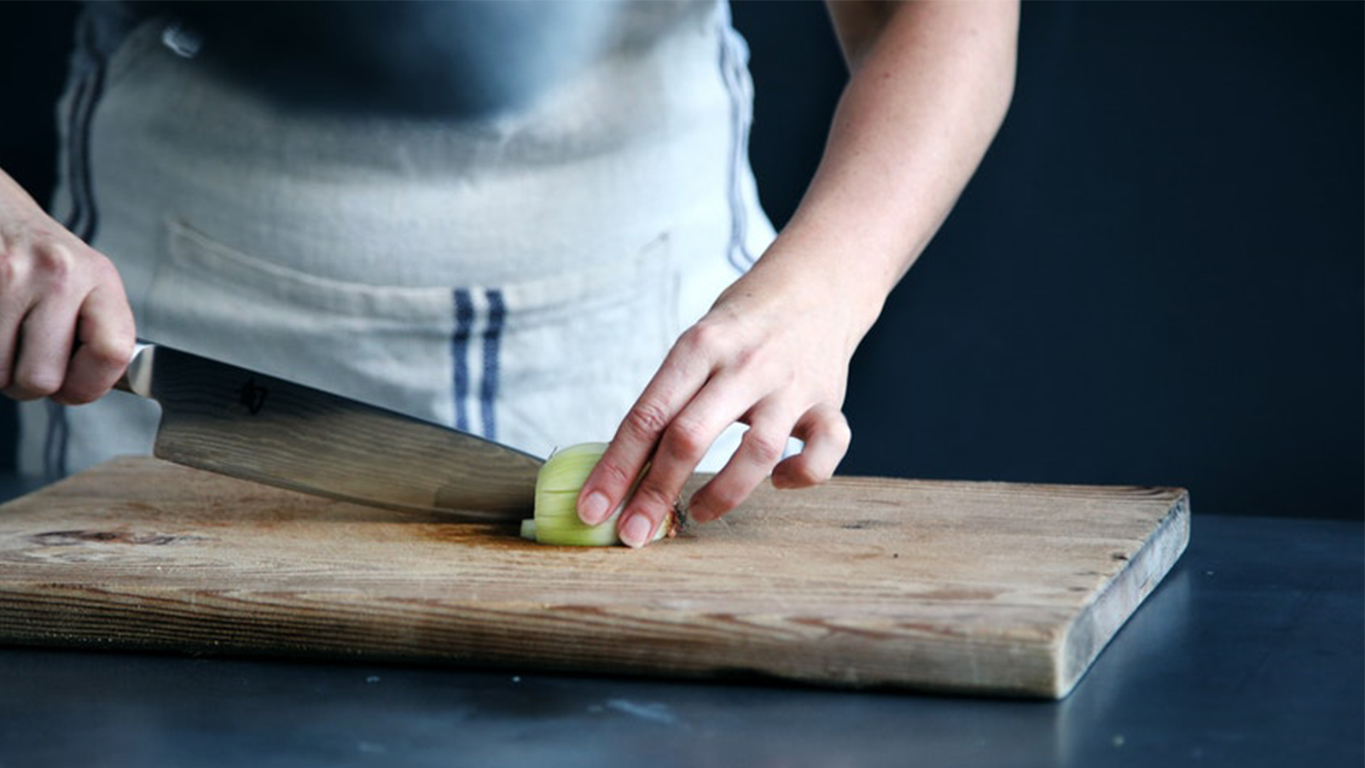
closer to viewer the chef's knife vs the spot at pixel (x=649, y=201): The chef's knife
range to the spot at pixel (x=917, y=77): 4.6 feet
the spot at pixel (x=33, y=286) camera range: 4.1 feet
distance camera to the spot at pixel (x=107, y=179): 4.9 feet
